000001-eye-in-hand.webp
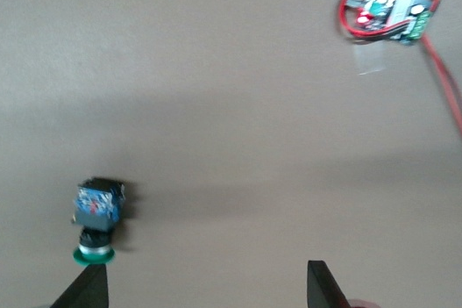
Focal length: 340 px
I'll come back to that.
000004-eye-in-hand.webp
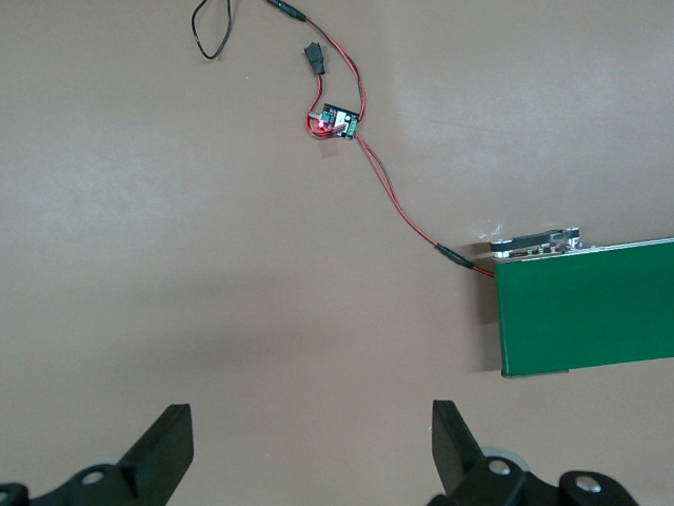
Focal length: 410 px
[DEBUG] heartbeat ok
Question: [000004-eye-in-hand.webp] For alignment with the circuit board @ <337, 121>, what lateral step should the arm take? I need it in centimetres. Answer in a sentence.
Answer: Lining my fingers up with the circuit board @ <337, 121> takes a sideways move of 0.6 centimetres right.

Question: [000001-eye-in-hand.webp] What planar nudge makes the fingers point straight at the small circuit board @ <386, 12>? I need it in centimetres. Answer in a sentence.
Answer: The in-plane displacement between the gripper axis and the small circuit board @ <386, 12> amounts to 13.2 centimetres right and 15.4 centimetres up.

